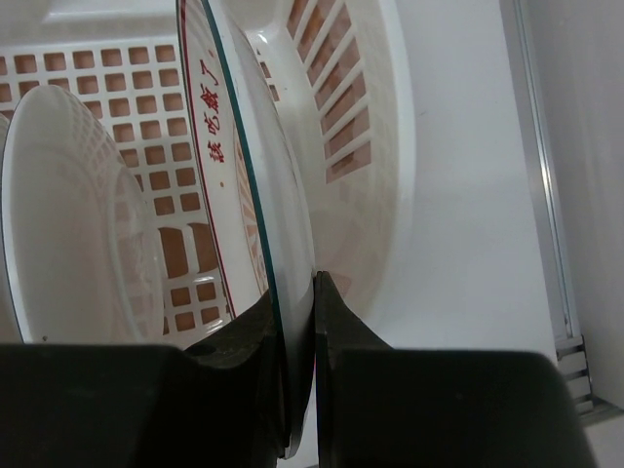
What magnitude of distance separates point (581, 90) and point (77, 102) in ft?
1.57

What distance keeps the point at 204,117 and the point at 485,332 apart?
348 mm

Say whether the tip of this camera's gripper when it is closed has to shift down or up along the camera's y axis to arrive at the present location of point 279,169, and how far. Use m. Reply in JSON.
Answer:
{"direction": "up", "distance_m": 0.035}

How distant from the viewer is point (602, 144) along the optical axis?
405 mm

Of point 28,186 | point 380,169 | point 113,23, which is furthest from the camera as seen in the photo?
point 113,23

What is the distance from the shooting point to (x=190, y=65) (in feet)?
0.59

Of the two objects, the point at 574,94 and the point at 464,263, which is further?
the point at 574,94

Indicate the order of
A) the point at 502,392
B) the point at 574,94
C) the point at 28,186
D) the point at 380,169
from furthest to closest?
the point at 574,94, the point at 380,169, the point at 28,186, the point at 502,392

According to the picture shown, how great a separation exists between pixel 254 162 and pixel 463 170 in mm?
348

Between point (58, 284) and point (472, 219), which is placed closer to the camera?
point (58, 284)

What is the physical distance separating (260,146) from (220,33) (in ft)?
0.10

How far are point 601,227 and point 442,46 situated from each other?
10.30 inches

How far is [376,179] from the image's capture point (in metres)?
0.23

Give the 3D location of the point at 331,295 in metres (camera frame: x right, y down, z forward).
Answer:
(0.003, 0.019, 0.115)

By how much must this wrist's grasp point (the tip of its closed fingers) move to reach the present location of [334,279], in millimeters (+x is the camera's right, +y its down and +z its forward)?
(15, 13, 110)

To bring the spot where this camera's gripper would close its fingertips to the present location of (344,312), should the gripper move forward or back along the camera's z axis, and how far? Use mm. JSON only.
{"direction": "back", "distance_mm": 48}

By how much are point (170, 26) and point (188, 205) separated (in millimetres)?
151

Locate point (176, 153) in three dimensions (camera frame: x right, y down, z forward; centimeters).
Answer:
(-12.4, -6.7, 32.9)

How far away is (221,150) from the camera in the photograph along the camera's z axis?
200 millimetres

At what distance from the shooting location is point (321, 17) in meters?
0.27

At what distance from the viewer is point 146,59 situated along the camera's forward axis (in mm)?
328

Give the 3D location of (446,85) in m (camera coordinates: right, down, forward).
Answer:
(0.130, -0.151, 0.394)

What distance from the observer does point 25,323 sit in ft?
0.42

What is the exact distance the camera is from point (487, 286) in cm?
39.9

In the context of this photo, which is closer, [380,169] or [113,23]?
[380,169]

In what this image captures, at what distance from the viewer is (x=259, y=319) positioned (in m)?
0.10

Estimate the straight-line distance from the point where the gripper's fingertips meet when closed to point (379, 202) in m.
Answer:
0.09
